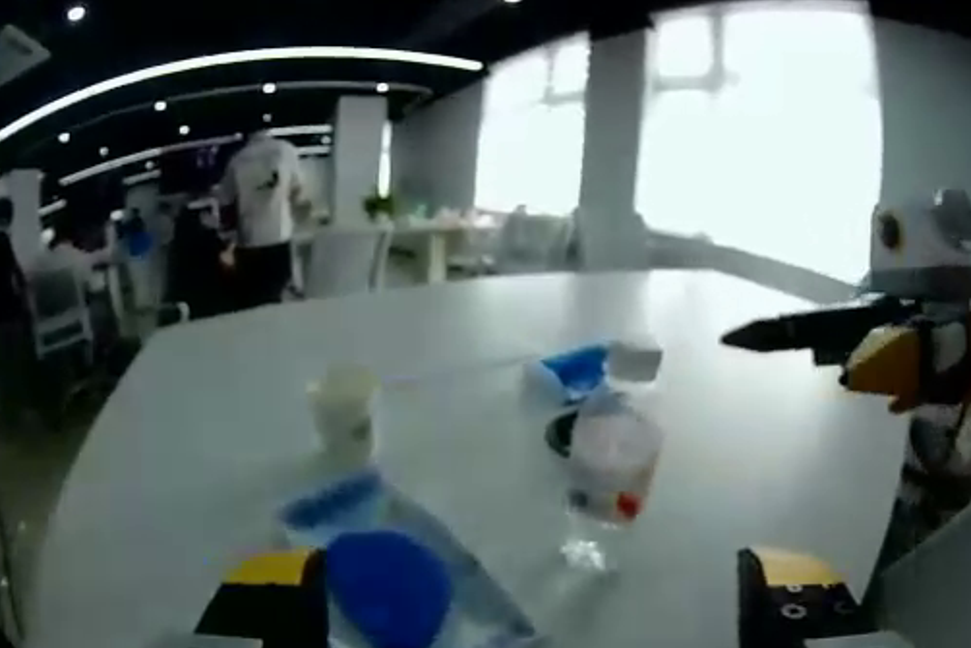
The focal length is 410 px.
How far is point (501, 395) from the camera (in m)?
0.534
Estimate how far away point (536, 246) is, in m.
2.723
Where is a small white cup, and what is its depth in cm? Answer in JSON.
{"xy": [333, 414], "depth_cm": 33.6}
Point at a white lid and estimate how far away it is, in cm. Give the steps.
Pixel: (635, 360)
Opposite edges: (606, 360), (660, 360)
Size in pixels = 660 − 606 = 54 px
True size ≈ 3.1 cm
Distance = focal length × true size ÷ size in pixels = 410 × 3.1 ÷ 54 = 23.5 cm
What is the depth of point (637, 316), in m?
0.952
